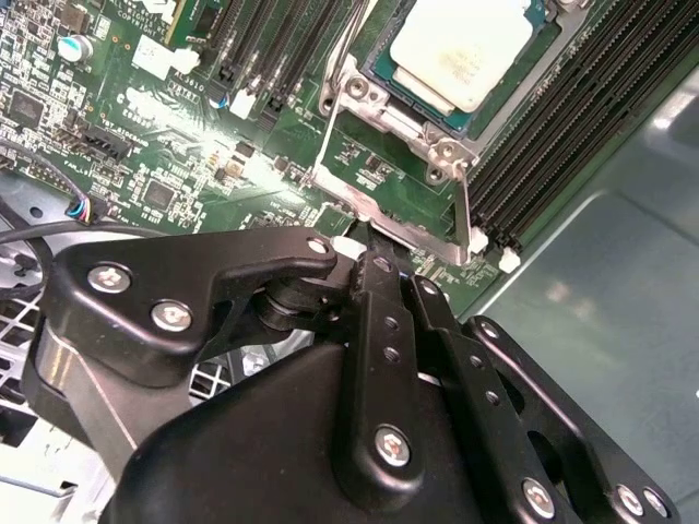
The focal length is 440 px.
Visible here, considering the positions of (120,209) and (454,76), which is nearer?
(454,76)

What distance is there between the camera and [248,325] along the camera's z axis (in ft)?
0.361

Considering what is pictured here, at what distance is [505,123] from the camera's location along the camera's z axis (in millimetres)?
183

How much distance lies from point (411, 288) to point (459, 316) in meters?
0.120

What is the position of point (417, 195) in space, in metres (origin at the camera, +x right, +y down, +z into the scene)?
(0.032, -0.029, 0.199)

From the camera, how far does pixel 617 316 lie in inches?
6.25

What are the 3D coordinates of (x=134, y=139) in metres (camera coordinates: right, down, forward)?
(-0.089, -0.051, 0.180)

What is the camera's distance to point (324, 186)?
185 millimetres

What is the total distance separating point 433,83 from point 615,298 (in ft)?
0.353

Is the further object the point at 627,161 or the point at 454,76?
the point at 627,161

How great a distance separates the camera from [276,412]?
0.217ft

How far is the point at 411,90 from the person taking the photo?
0.555 feet

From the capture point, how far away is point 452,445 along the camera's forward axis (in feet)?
0.253

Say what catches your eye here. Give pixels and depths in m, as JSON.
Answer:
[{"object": "cpu", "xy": [464, 50], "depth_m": 0.161}]

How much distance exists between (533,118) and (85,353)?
0.598ft

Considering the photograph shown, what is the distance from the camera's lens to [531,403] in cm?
10.2

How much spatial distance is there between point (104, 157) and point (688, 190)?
0.758 feet

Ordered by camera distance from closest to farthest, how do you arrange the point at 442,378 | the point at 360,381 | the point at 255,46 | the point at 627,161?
the point at 360,381 < the point at 442,378 < the point at 255,46 < the point at 627,161
